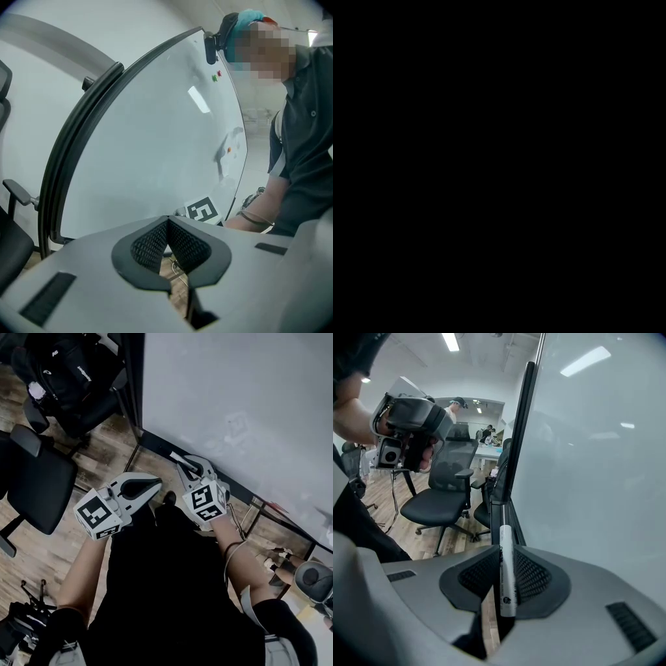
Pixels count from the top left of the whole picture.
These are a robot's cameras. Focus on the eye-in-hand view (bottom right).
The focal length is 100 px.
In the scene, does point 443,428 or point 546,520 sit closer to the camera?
point 443,428

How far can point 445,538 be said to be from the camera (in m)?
0.993

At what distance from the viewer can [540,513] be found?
0.116 meters

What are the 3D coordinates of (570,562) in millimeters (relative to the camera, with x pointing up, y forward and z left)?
(-52, 59, -56)

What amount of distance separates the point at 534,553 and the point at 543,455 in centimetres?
11.6

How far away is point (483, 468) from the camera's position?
3041mm

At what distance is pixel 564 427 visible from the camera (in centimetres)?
7.3

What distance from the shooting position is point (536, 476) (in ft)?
0.435

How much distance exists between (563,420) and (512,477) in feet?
0.529

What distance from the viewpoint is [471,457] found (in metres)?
0.960

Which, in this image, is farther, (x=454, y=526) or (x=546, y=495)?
(x=454, y=526)

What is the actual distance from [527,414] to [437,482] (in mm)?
1043

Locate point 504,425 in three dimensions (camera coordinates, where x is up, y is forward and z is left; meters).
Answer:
(2.488, 2.854, -0.116)

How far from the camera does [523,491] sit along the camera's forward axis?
0.579 feet

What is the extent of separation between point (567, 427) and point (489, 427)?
3686 mm

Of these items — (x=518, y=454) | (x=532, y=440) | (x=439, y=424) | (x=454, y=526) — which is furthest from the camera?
(x=454, y=526)

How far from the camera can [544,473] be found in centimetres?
11.3
